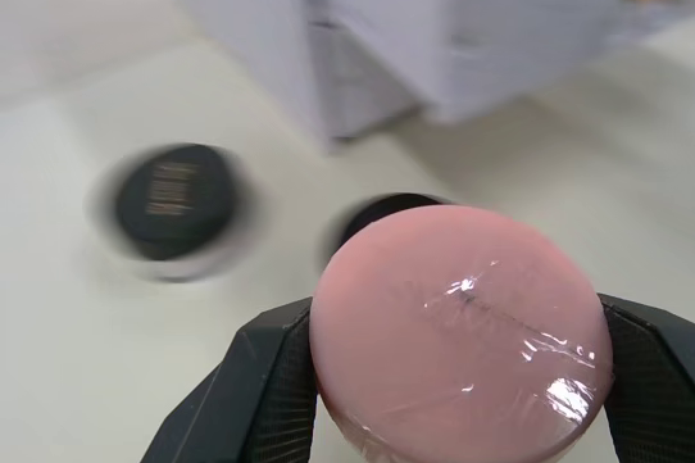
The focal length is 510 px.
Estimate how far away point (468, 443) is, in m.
0.073
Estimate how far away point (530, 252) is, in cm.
9.2
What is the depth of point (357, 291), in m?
0.085
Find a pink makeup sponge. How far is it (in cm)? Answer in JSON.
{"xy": [459, 337], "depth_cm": 8.1}
